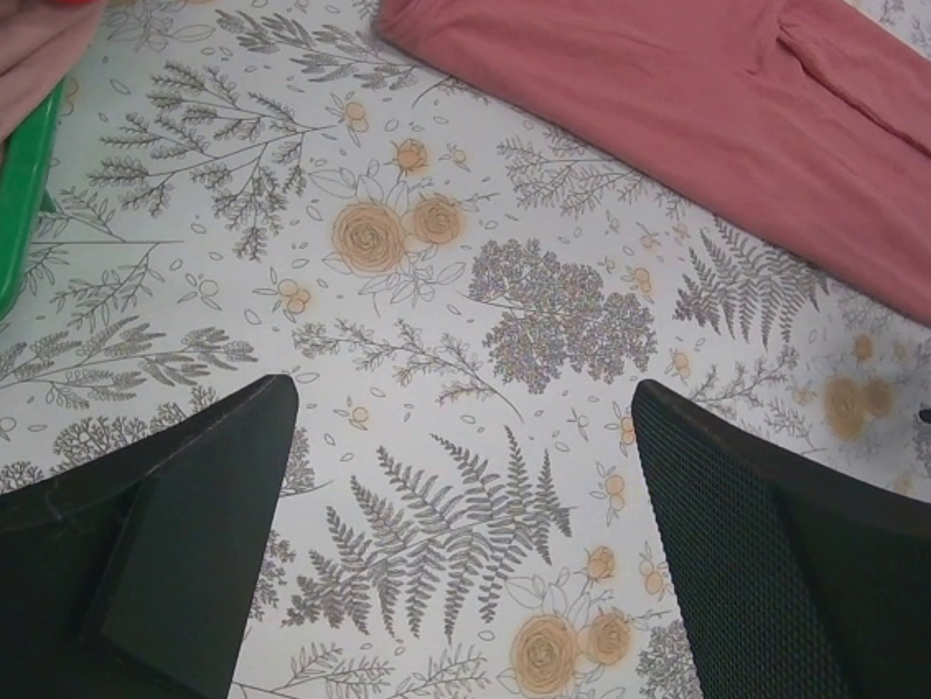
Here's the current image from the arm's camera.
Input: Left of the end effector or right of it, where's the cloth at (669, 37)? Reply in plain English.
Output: My answer: right.
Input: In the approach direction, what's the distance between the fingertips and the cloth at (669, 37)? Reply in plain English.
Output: Approximately 362 millimetres.
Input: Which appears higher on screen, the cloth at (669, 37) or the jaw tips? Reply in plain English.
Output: In the shot, the cloth at (669, 37) appears higher than the jaw tips.
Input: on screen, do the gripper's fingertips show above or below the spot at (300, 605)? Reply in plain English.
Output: In the image, the gripper's fingertips are above the spot at (300, 605).
